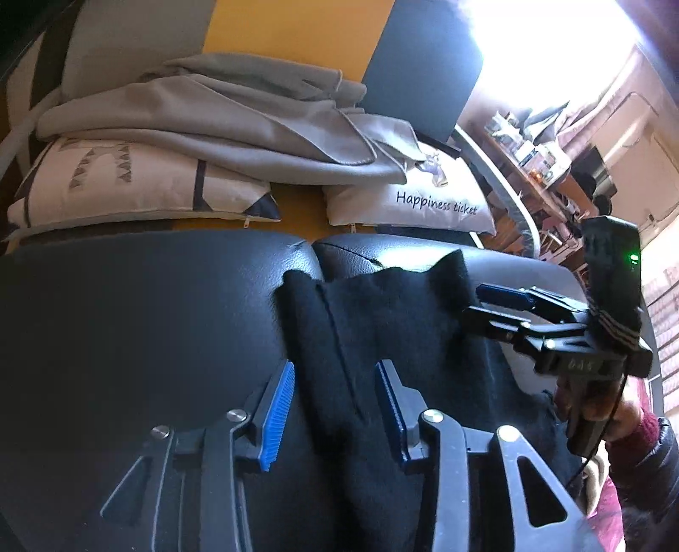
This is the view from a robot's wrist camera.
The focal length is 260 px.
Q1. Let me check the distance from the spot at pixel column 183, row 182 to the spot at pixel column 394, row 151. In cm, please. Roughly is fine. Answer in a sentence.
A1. The Euclidean distance from the spot at pixel column 183, row 182 to the spot at pixel column 394, row 151 measures 36 cm.

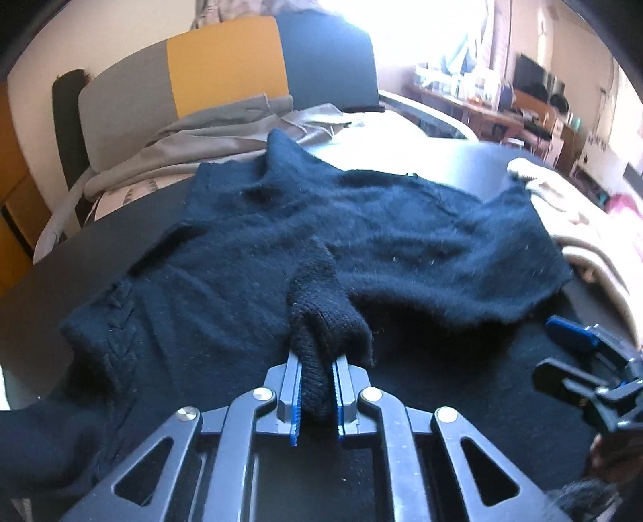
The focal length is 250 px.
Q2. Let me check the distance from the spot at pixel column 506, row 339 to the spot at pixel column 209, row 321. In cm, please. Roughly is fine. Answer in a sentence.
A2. The Euclidean distance from the spot at pixel column 506, row 339 to the spot at pixel column 209, row 321 measures 21 cm.

